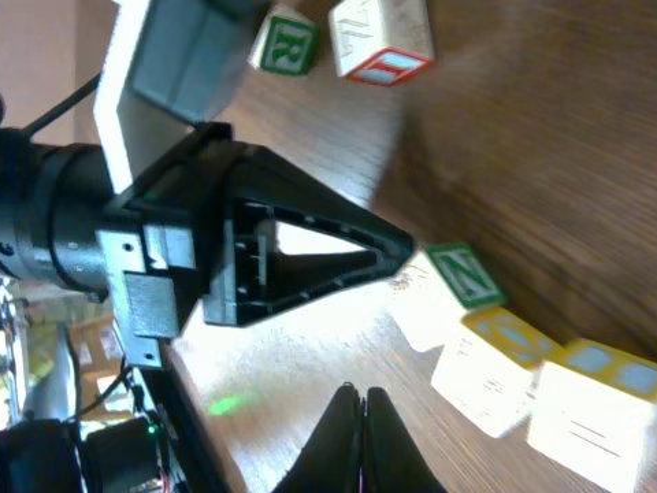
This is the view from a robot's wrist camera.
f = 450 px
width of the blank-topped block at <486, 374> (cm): 3.2
